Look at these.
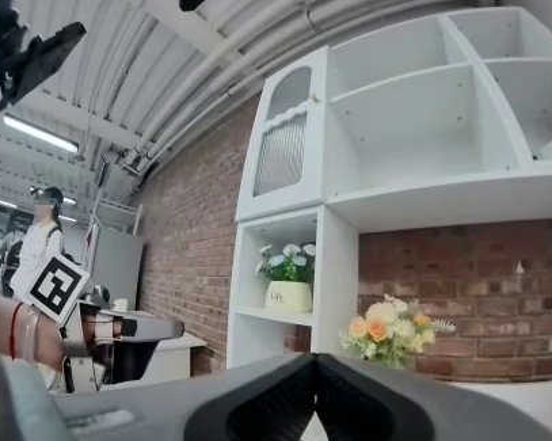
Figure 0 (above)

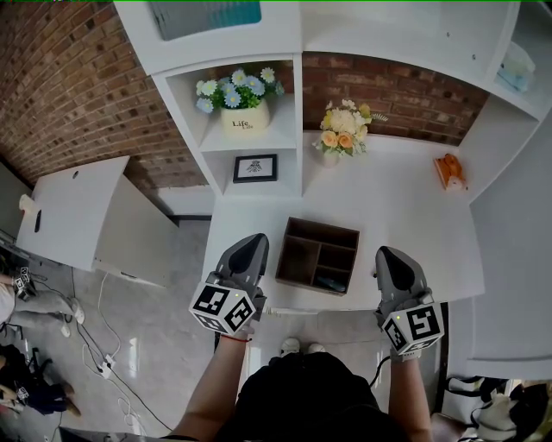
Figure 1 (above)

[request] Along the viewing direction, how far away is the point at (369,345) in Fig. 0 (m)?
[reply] 0.293 m
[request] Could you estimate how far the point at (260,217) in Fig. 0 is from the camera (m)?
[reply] 0.567 m
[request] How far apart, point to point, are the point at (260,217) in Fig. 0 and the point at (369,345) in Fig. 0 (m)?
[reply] 0.409 m
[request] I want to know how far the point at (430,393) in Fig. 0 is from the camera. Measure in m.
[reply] 0.041 m
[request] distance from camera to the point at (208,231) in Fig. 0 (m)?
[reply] 1.359 m
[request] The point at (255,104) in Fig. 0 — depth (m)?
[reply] 1.520 m
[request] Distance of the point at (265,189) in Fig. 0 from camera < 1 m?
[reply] yes
